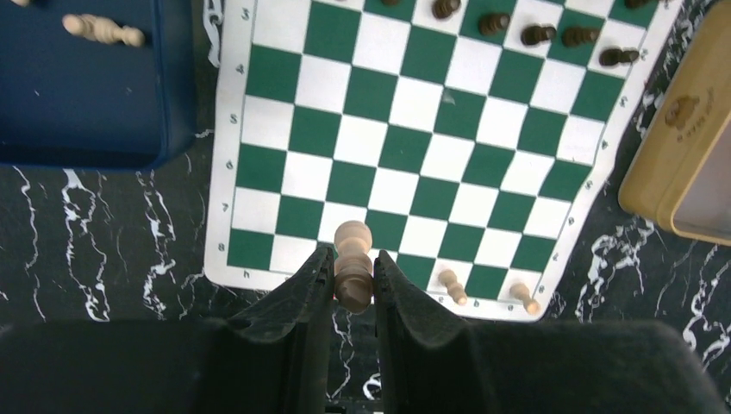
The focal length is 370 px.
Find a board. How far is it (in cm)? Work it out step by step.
Pixel: (404, 124)
Endpoints: (215, 132), (613, 162)
Apparent size = sqrt((613 - 215)**2 + (162 - 132)**2) = 399 px
True size ~ 33.7 cm
Distance from the camera = focal length * true size / apparent size = 370 * 33.7 / 399 = 31.3 cm
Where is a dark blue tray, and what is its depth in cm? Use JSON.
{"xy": [97, 99], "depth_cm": 26.9}
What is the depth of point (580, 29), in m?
0.275
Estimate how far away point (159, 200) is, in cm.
30.3
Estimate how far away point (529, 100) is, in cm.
30.0
